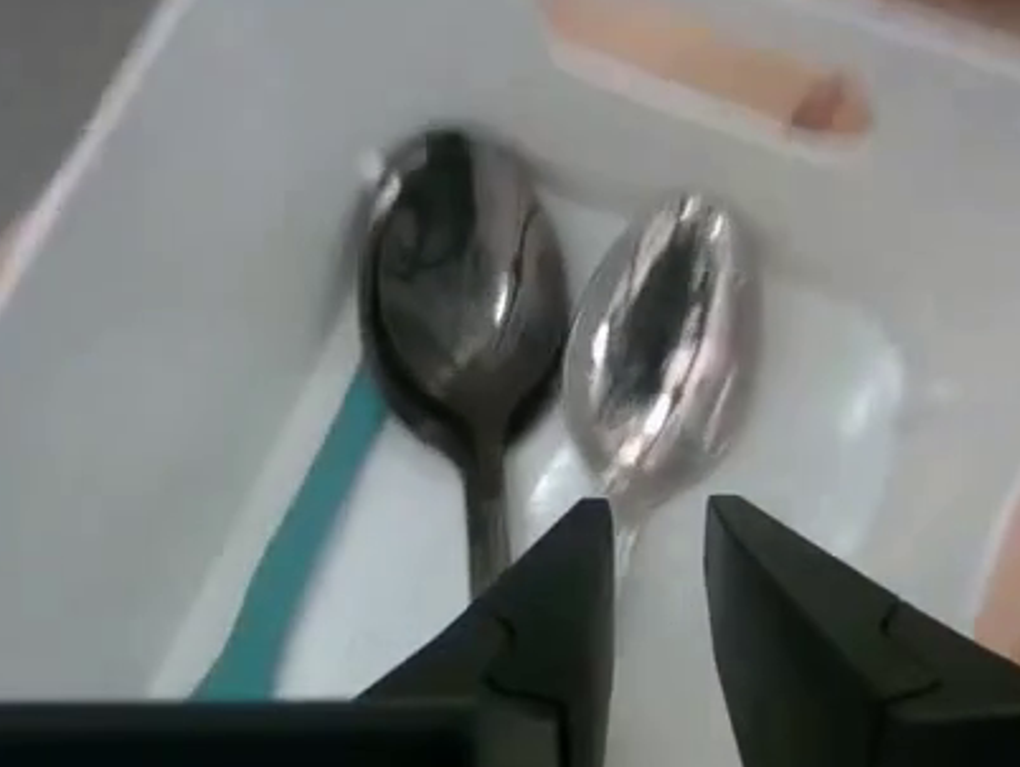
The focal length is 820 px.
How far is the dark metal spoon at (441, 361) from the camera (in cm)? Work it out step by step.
Actual size ≈ 4.0 cm
Endpoints: (366, 361), (559, 361)
Size in pixels = 559 - 366 = 193 px
Distance from the camera = focal length * actual size / size in pixels = 820 * 4.0 / 193 = 17.0 cm
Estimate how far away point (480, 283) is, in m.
0.17
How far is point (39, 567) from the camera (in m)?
0.13
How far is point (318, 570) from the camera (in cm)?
17.1
